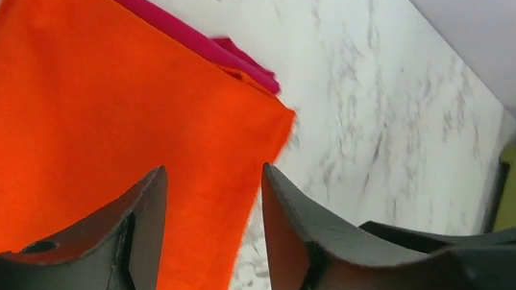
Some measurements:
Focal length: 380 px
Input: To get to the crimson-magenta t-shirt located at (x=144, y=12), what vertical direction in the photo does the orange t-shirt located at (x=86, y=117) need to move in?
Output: up
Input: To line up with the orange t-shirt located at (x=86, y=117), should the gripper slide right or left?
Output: left
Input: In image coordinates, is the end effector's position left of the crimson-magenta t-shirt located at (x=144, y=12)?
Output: No
